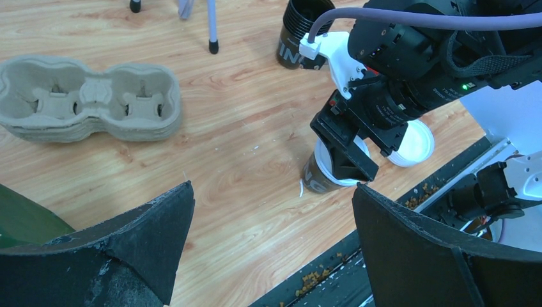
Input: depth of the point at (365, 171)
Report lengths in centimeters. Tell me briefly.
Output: The estimated depth of the point at (365, 171) from the camera is 31.8 centimeters.
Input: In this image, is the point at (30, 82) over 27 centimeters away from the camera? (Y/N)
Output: Y
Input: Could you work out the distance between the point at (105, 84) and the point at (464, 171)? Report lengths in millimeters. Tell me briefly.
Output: A string stretched from the point at (105, 84) to the point at (464, 171) would measure 727 millimeters.
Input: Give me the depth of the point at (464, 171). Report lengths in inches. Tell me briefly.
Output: The camera sees the point at (464, 171) at a depth of 24.9 inches.
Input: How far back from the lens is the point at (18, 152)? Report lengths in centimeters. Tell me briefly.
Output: Measured from the camera, the point at (18, 152) is 38.0 centimeters away.
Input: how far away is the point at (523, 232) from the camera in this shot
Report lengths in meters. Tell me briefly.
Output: The point at (523, 232) has a depth from the camera of 0.598 meters.
